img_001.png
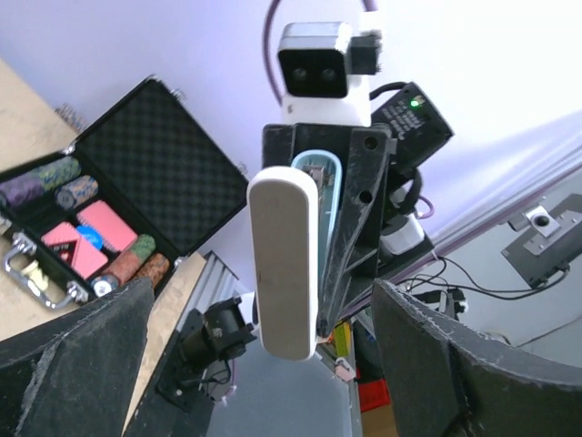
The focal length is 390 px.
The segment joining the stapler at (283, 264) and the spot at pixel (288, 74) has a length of 130 mm.
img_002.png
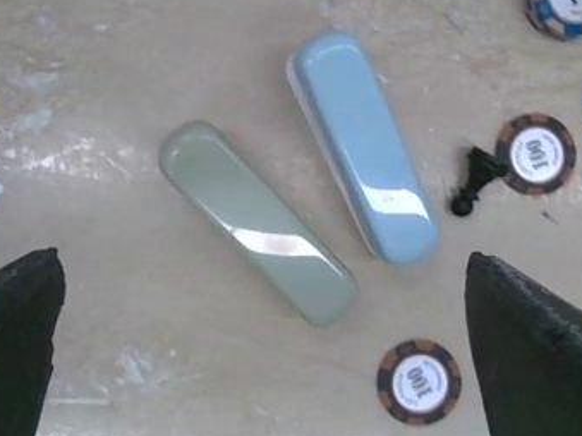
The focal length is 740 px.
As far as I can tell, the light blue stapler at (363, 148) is 300 mm from the camera.
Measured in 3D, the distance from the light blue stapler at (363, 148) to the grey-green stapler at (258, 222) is 52 mm.
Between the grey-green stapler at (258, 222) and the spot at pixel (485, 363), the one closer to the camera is the spot at pixel (485, 363).
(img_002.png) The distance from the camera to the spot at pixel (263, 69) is 343 mm.
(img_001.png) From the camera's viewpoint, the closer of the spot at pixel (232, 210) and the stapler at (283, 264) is the stapler at (283, 264).
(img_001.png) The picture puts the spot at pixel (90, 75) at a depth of 779 mm.
